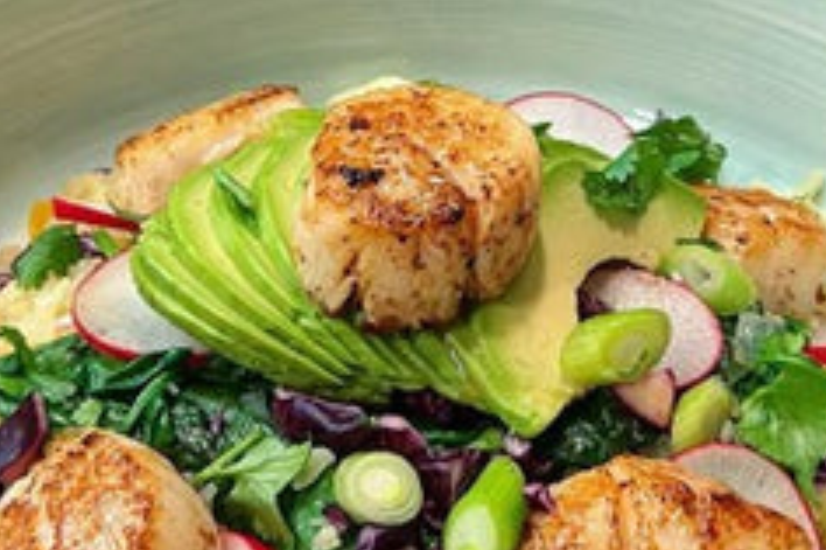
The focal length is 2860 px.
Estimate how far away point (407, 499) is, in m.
0.383
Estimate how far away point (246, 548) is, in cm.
38.6
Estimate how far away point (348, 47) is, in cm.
49.5
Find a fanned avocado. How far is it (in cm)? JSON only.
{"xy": [330, 355], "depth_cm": 39.6}
